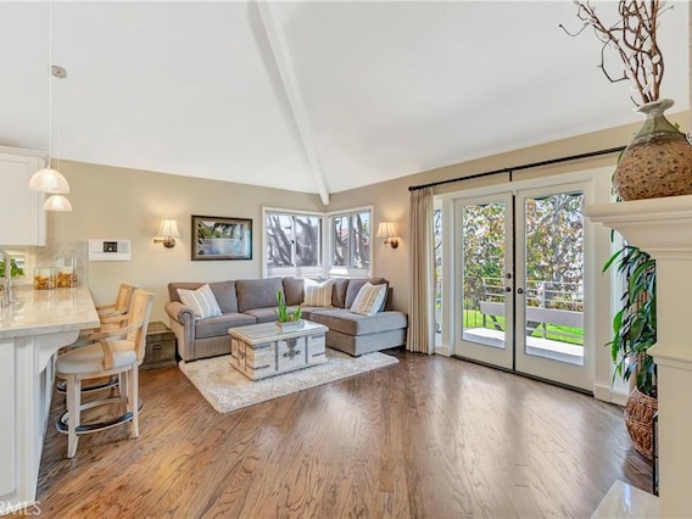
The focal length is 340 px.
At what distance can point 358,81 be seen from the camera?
11.3 ft

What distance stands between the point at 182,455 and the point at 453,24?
11.8 feet

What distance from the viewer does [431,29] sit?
2.68m

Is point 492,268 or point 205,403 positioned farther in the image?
point 492,268

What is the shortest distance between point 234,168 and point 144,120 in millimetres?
1421

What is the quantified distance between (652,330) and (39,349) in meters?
3.59

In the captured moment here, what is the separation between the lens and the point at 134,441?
243 centimetres

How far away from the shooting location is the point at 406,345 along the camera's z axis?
473 cm

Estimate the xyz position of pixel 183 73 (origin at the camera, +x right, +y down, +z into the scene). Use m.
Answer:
(-1.56, -1.79, 3.34)

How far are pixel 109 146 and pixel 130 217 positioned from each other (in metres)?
0.91

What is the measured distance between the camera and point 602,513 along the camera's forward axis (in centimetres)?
118

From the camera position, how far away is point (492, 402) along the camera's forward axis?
120 inches

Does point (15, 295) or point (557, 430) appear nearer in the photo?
point (557, 430)

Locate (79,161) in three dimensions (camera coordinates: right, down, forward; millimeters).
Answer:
(-3273, -1208, 4290)

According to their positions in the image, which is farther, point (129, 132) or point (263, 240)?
point (263, 240)

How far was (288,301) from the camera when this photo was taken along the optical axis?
18.7 ft

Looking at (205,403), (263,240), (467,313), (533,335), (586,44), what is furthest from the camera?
(263,240)

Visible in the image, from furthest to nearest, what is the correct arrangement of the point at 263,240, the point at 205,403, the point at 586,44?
the point at 263,240 > the point at 205,403 > the point at 586,44

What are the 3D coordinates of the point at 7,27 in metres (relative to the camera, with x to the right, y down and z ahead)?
(-2.59, -1.78, 2.68)

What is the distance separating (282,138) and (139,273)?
2.66 m

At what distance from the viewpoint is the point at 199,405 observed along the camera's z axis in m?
3.01

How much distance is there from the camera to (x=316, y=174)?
558cm

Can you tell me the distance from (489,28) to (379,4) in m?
0.83
